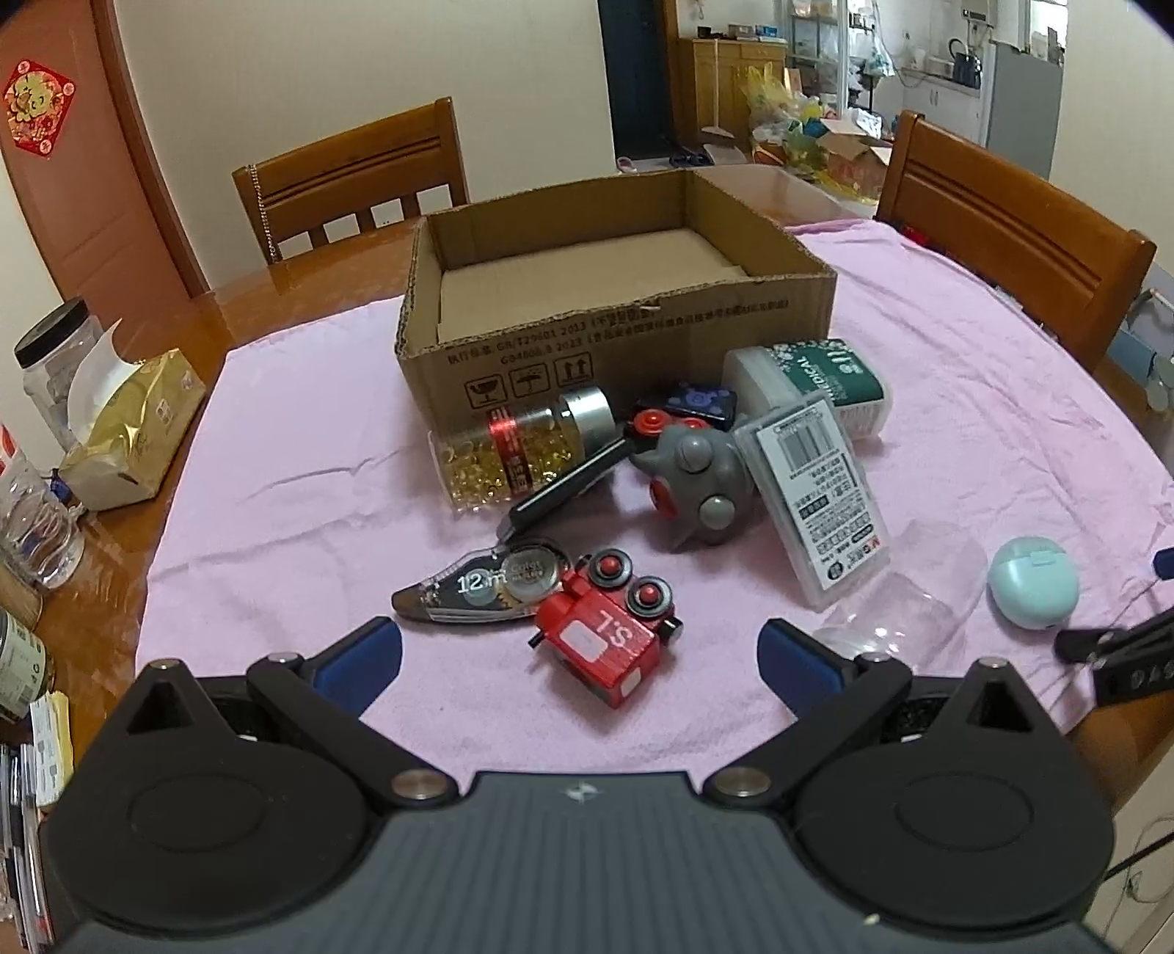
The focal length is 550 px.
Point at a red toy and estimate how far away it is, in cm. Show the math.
Position in the image: (605, 627)
Edges: (570, 671), (642, 576)
Size in the image = √((642 - 570)² + (671 - 576)²) = 119 px
Actual size ≈ 4.7 cm
Distance from the camera = focal length · actual size / size in the image = 550 · 4.7 / 119 = 21.7 cm
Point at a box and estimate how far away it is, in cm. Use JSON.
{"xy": [511, 306], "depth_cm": 39.7}
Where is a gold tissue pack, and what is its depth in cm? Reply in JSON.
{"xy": [119, 465], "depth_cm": 29.7}
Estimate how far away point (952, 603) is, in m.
0.215
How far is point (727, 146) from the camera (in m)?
3.123
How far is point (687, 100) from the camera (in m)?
3.007
